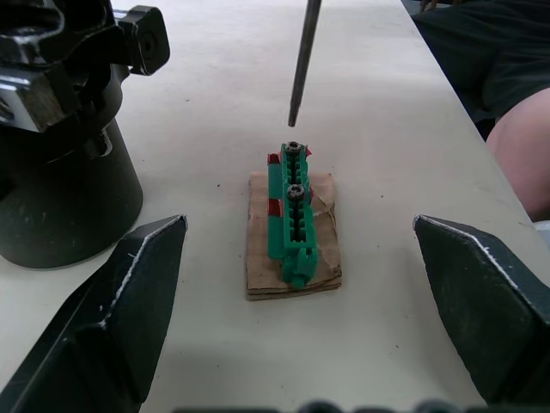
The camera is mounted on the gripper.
Estimate how far from the lens the spot at x=114, y=233 is.
=> 10.7 centimeters, roughly.
Is the camera closer to the spot at x=392, y=377 than to the spot at x=100, y=246? Write 1 for yes and 0 for no.
=> 1
Work out how far the spot at x=114, y=233 is from the spot at x=363, y=302.
=> Around 7.8 centimeters.
What depth would a depth sensor at the camera report for the spot at x=161, y=110?
=> The spot at x=161, y=110 sits about 16.3 centimeters away.
Depth reading at the spot at x=363, y=302?
=> Somewhere near 9.4 centimeters.
